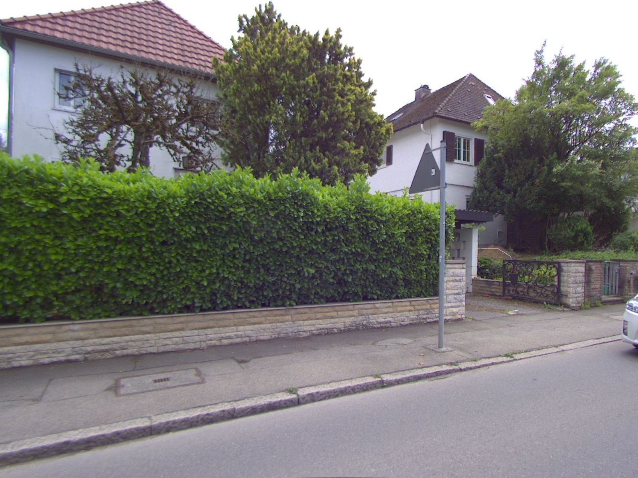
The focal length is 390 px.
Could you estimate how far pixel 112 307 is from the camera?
5173 mm

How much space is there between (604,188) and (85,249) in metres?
16.3

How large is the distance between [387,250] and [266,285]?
2199mm

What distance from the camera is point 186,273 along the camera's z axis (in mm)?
5268

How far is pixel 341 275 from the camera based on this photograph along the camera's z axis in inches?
252

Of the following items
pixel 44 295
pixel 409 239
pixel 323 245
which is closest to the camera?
pixel 44 295

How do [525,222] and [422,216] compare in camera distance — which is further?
[525,222]

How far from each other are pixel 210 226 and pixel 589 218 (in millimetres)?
16296

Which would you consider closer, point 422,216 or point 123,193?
point 123,193

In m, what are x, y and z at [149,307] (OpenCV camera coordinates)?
(-2.23, 0.88, 5.35)

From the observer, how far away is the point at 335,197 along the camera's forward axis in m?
6.12

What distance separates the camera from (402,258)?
696 cm

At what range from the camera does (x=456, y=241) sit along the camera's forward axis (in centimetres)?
1250

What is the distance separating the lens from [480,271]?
12.8 meters

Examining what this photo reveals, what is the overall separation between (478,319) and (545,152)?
1059 centimetres

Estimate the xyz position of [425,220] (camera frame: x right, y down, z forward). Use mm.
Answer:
(1908, -316, 6917)

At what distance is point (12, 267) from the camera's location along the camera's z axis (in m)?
4.55

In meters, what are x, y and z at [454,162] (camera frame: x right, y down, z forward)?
(6.51, -3.54, 18.49)

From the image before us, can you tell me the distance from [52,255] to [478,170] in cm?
1617

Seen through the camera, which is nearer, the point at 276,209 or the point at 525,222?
the point at 276,209

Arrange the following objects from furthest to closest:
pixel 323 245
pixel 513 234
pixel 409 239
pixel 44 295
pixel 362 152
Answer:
1. pixel 513 234
2. pixel 362 152
3. pixel 409 239
4. pixel 323 245
5. pixel 44 295

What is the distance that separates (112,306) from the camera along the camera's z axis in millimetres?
5175

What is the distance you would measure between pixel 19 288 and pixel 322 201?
12.5ft
